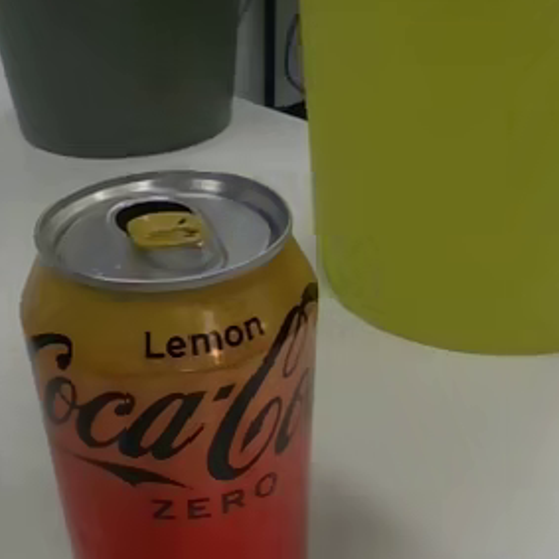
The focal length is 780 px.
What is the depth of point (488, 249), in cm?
30.7
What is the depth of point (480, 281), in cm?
31.6
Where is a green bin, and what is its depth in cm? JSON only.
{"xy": [498, 26], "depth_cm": 25.2}
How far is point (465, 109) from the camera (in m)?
0.28
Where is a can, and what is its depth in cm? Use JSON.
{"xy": [170, 421], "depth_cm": 16.0}
